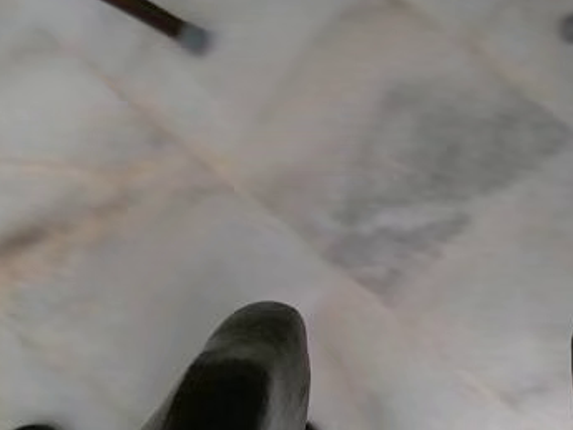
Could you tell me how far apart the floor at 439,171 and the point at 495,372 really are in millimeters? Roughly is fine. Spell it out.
one hundred ninety-two millimetres
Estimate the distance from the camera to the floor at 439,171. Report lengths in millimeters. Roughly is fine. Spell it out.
six hundred twenty-six millimetres
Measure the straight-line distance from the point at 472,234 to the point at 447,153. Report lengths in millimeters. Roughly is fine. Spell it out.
eighty-one millimetres
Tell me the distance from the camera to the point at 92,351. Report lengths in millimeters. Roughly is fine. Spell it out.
six hundred thirty-one millimetres
